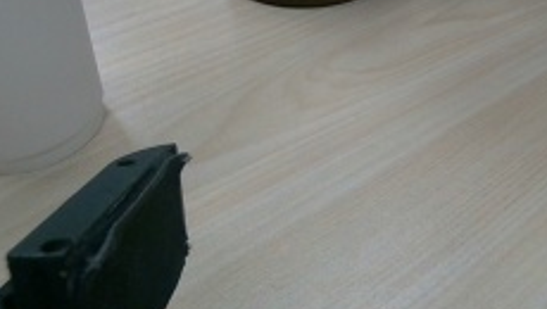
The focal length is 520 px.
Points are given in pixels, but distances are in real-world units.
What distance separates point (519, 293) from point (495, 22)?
17.6 cm

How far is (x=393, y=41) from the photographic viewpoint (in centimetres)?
27.1

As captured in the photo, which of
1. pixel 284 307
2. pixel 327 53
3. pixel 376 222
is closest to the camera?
pixel 284 307

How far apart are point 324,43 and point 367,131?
7.1 centimetres

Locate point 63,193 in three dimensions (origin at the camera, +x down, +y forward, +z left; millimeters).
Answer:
(15, 209, 79)

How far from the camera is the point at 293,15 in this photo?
0.970 feet

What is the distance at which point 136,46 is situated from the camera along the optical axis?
28.0 cm

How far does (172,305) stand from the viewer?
0.171 meters

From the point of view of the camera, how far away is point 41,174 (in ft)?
0.711

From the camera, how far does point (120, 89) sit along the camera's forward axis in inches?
9.99

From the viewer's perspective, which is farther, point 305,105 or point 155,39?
point 155,39

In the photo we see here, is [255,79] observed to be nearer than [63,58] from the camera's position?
No

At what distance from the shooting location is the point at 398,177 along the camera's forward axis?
0.203 metres

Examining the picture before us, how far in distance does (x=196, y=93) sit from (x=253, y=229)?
0.281 ft

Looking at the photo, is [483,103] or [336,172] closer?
[336,172]

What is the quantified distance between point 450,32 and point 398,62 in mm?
45

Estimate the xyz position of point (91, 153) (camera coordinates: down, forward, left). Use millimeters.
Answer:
(-1, 224, 74)

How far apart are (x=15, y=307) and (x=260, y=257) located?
11.6 cm

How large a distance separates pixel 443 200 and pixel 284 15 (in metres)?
0.154

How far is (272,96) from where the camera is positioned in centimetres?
24.4

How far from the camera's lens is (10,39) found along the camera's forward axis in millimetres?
178

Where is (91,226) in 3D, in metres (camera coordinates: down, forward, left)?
(0.010, 0.074, 0.024)

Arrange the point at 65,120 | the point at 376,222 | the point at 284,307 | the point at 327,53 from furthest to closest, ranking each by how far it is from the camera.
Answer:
1. the point at 327,53
2. the point at 65,120
3. the point at 376,222
4. the point at 284,307
